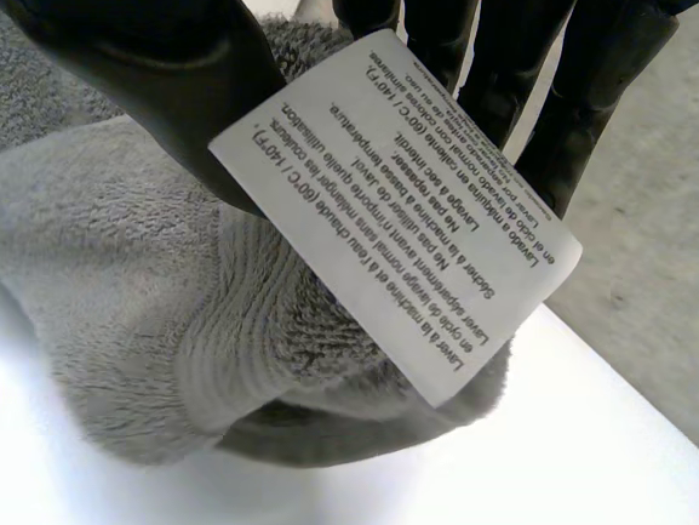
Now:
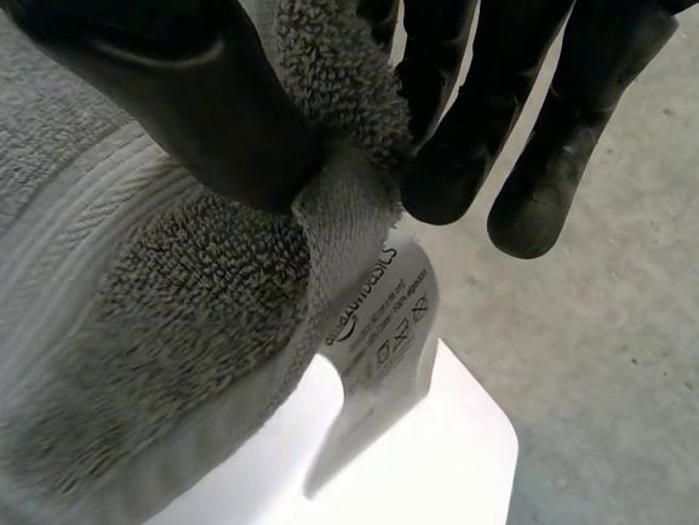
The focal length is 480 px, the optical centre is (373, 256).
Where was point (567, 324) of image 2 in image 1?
out of view
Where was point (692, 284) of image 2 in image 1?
out of view
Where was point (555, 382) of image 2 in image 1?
out of view
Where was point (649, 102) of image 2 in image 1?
out of view
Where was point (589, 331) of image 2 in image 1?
out of view
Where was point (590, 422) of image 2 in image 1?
out of view
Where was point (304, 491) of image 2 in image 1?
out of view
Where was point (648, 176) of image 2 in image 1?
out of view
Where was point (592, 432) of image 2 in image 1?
out of view
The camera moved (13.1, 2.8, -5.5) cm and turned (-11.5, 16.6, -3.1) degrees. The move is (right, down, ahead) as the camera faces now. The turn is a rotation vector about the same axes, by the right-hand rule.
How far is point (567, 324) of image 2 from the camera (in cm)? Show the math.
Match in image 1: out of view, so can't triangulate
Estimated depth ≈ 69.7 cm
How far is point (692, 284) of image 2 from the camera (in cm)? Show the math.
Match in image 1: out of view, so can't triangulate
Estimated depth ≈ 62.1 cm
